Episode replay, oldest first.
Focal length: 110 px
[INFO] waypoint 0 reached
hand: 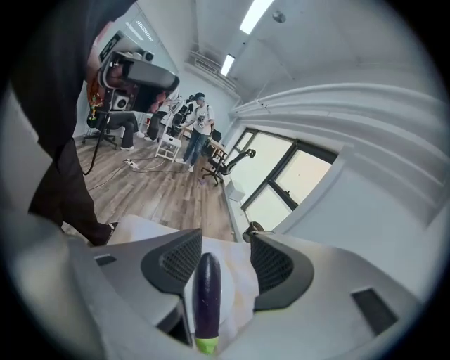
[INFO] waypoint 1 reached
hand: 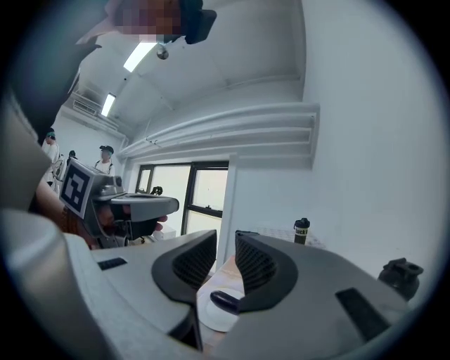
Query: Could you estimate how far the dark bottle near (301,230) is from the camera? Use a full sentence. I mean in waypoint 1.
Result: The dark bottle near (301,230) appears at a camera distance of 1.8 feet.
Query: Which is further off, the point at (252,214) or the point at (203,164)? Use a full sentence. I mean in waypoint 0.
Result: Between the point at (252,214) and the point at (203,164), the one lying at greater depth is the point at (203,164).
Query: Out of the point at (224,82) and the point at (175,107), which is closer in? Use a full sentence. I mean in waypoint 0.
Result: Of the two, the point at (224,82) and the point at (175,107), the one nearest the camera is the point at (175,107).
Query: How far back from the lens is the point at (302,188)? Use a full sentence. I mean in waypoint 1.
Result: The camera depth at the point at (302,188) is 3.5 feet.
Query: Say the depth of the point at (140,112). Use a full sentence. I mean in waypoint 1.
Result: The distance between the lens and the point at (140,112) is 7.7 feet.
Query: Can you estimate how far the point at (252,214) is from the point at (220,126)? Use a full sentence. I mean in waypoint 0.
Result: The vector from the point at (220,126) to the point at (252,214) has a length of 12.7 feet.
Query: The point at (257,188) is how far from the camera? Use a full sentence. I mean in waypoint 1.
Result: From the lens, the point at (257,188) is about 4.2 feet away.
